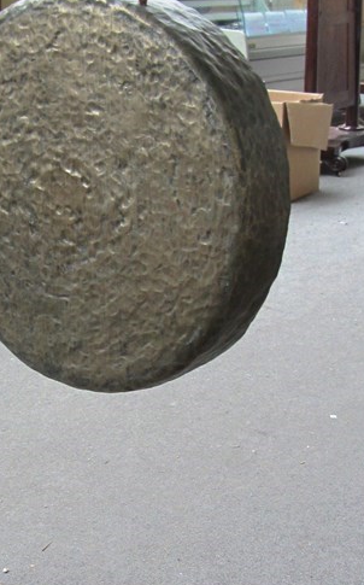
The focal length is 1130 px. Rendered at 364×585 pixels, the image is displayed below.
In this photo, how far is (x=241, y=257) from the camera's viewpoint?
137 centimetres

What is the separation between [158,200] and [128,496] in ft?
3.96

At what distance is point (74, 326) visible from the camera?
156cm

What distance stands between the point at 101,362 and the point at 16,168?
29 centimetres

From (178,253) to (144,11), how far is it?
11.7 inches

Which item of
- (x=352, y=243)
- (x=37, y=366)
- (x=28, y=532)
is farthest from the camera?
(x=352, y=243)

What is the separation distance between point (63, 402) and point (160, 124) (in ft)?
5.70

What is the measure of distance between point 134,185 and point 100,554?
1.04m

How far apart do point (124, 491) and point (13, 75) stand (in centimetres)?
124

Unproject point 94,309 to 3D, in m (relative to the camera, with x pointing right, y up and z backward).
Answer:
(-0.12, -0.02, -1.52)

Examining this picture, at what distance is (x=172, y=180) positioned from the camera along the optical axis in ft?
4.60

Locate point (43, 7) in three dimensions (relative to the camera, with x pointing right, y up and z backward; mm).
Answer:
(-178, 366, -1469)

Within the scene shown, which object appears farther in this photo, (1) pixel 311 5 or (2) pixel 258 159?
(1) pixel 311 5

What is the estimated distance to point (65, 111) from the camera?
4.84 feet

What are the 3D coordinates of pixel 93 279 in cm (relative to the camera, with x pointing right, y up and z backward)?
(-12, 2, -151)

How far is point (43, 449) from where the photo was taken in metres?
2.72

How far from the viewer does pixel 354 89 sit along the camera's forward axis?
21.3ft

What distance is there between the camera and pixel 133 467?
2630mm

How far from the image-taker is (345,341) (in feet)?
11.6

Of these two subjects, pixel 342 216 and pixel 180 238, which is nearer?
pixel 180 238

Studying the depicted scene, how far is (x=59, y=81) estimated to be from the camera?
147cm

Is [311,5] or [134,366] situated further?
[311,5]

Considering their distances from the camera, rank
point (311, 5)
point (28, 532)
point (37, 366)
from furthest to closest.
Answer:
point (311, 5), point (28, 532), point (37, 366)
